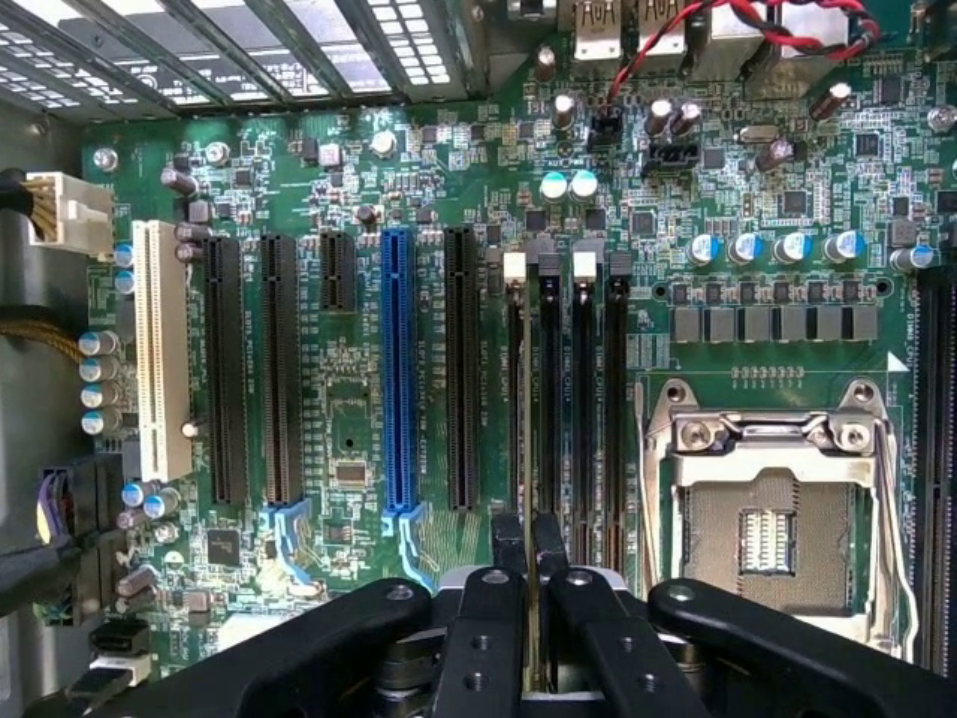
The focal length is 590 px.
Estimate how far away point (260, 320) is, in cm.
20.1
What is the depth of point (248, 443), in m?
0.20
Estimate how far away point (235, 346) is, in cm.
19.8
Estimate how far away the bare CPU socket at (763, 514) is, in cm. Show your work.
True size ~ 7.6 cm
Edge pixels: (642, 514), (891, 514)
Size in the image = 891 - 642 = 249 px
Distance from the camera = focal length * true size / size in the image = 590 * 7.6 / 249 = 18.0 cm
